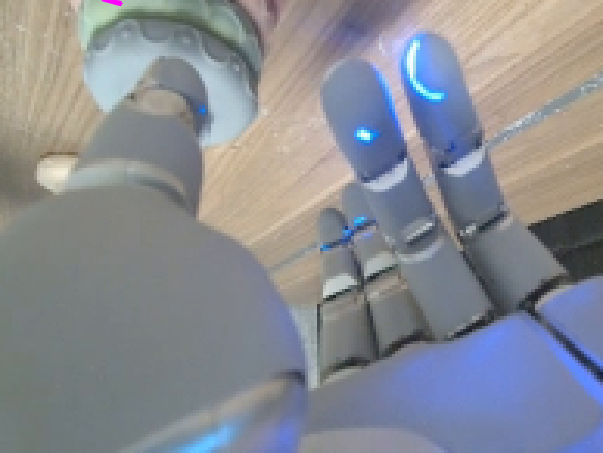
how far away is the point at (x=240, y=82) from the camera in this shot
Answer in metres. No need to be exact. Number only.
0.17
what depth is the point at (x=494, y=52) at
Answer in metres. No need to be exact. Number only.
0.26
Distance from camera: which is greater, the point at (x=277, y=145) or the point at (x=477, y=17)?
point at (x=277, y=145)
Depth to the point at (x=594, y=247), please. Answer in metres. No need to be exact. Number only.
0.48
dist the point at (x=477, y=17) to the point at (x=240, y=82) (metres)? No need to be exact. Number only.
0.16
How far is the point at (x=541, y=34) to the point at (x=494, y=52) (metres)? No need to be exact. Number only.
0.03
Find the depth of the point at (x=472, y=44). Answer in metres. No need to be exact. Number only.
0.26
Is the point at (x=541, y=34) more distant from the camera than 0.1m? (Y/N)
Y
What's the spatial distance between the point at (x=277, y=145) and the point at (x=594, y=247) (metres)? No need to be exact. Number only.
0.43
